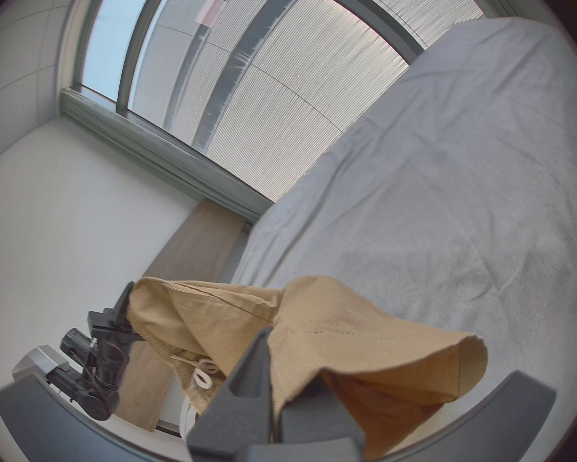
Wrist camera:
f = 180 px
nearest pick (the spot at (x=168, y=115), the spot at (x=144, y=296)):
the spot at (x=144, y=296)
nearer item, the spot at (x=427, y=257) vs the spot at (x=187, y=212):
the spot at (x=427, y=257)
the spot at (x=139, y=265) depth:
32.2 in
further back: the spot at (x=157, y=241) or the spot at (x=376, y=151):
the spot at (x=157, y=241)
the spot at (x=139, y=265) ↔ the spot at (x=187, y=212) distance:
22.0 in
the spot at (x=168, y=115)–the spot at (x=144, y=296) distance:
58.9 in
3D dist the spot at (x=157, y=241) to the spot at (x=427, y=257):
51.4 in
